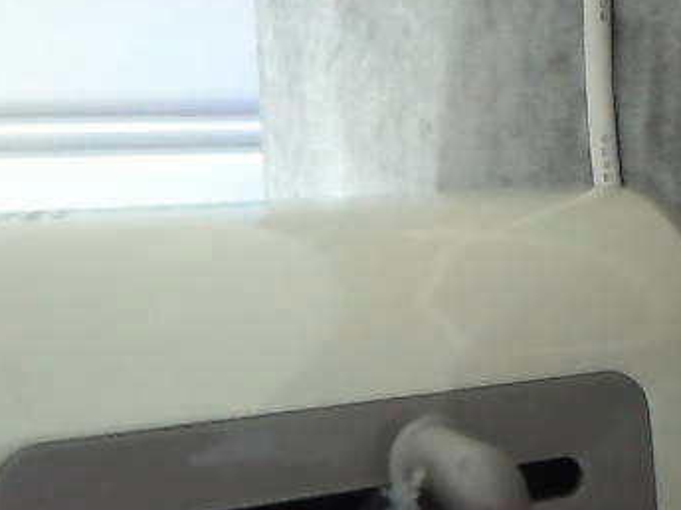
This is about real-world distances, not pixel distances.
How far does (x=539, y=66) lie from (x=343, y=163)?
12.95 inches

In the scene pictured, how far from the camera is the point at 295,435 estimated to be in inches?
6.12

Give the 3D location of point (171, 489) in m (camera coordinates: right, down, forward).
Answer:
(-0.028, 0.039, 0.149)

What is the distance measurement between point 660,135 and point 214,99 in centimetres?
150.2

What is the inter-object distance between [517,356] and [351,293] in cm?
3.5

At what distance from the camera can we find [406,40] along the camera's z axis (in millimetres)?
471

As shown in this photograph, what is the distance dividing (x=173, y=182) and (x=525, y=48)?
4.806 ft

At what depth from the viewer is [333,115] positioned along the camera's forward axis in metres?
0.656

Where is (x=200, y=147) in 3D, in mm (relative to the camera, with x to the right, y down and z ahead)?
(-259, -200, 1727)

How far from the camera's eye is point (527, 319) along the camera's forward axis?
0.569 feet

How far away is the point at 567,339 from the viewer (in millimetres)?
173

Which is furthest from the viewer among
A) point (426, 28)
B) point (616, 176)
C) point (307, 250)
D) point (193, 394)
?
point (426, 28)

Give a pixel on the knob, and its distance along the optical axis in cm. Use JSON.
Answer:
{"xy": [454, 461], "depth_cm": 14.8}

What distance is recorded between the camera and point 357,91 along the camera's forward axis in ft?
1.920

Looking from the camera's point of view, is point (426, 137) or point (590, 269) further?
point (426, 137)

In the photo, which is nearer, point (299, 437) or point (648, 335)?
point (299, 437)

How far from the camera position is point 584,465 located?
0.169 metres

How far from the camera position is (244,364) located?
157 mm
